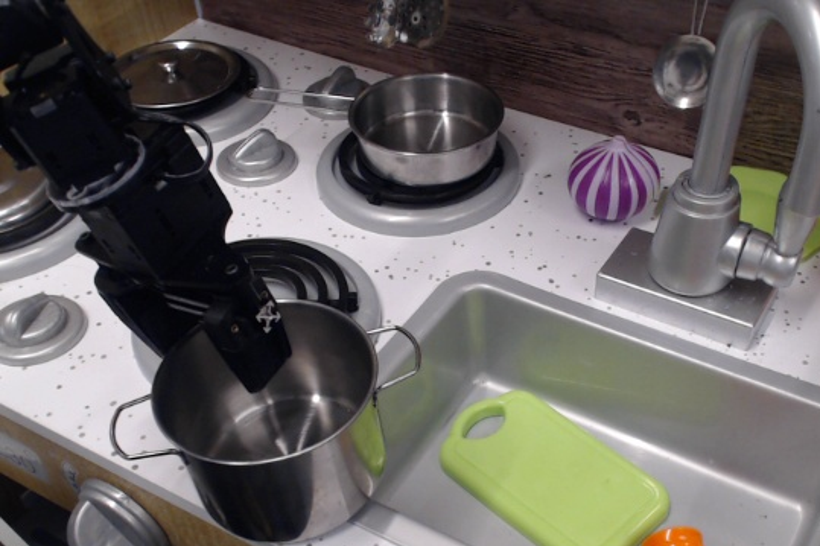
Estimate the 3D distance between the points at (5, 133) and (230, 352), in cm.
11.4
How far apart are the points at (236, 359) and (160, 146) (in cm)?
8.9
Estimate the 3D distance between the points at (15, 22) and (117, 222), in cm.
8.5
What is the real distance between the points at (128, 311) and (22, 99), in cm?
11.0
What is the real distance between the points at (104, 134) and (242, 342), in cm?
9.6
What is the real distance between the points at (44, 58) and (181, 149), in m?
0.057
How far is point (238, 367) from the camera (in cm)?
39.2
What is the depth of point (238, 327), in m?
0.376
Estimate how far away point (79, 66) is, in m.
0.335
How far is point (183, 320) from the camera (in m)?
0.440
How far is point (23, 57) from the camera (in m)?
0.305
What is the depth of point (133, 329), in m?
0.423
